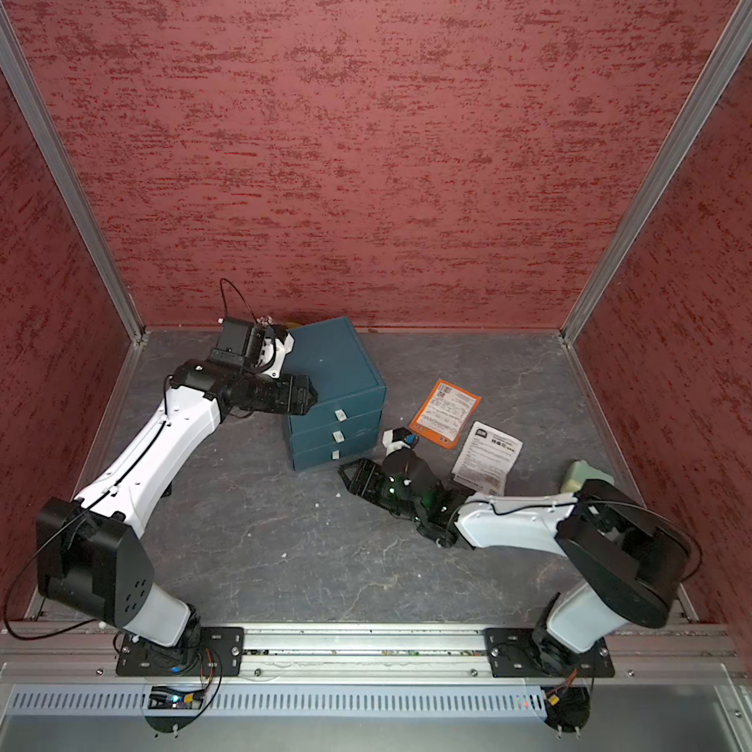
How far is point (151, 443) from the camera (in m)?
0.497
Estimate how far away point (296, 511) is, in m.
0.918
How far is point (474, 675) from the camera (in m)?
0.737
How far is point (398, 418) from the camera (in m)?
1.059
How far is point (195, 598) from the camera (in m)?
0.814
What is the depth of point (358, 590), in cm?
82.2
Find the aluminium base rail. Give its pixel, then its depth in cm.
(274, 655), 76.6 cm
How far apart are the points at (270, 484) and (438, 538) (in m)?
0.407
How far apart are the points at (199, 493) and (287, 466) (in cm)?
18.9
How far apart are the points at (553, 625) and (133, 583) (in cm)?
55.9
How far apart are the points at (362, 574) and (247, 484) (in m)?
0.296
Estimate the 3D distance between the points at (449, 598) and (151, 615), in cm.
51.3
